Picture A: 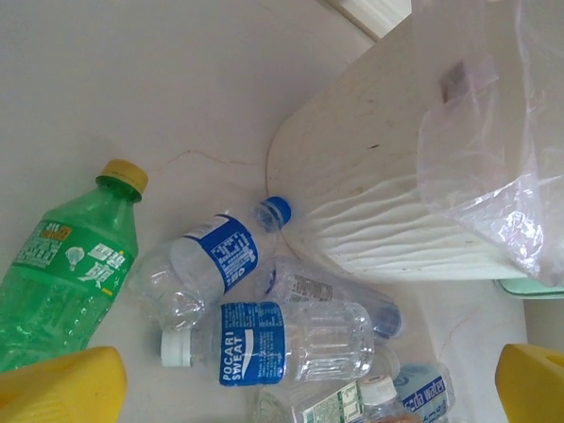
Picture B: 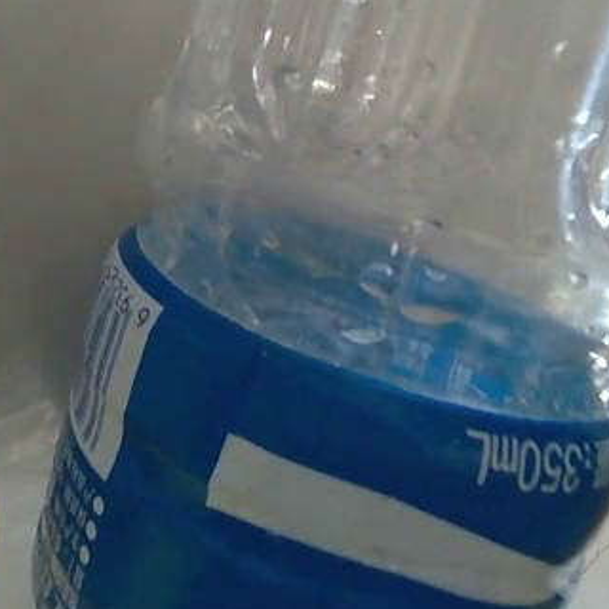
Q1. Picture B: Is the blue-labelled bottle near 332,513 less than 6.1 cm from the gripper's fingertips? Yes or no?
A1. Yes

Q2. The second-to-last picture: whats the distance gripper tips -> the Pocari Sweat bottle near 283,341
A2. Something like 18.5 cm.

